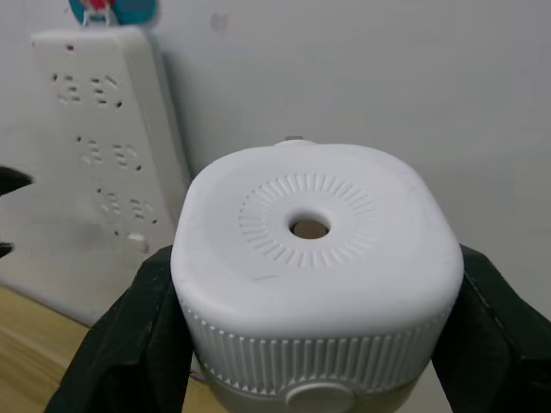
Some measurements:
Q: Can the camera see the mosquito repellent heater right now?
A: Yep
